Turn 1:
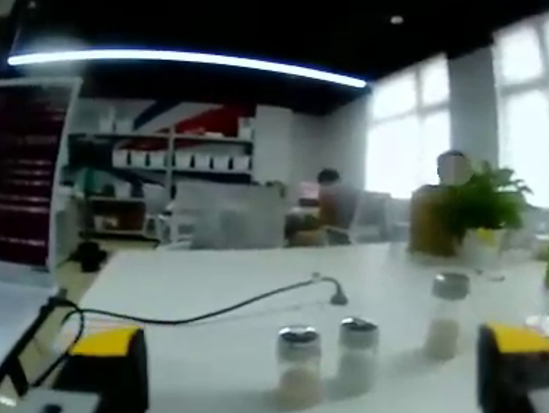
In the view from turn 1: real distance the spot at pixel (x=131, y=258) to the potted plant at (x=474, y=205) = 116.9 centimetres
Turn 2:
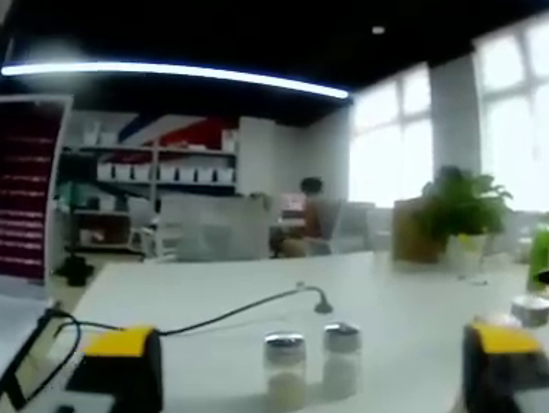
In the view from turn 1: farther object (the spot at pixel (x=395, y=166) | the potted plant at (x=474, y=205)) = the spot at pixel (x=395, y=166)
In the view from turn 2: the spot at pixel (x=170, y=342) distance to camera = 45.3 centimetres
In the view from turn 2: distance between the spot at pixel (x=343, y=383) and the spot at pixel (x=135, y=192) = 502.8 centimetres
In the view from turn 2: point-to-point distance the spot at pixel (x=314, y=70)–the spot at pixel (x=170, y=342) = 378.9 centimetres
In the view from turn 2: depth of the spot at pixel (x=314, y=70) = 361.7 centimetres
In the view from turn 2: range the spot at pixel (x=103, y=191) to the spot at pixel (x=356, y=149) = 416.0 centimetres
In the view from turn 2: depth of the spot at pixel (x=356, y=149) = 433.1 centimetres
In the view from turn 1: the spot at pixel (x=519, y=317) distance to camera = 42.6 centimetres
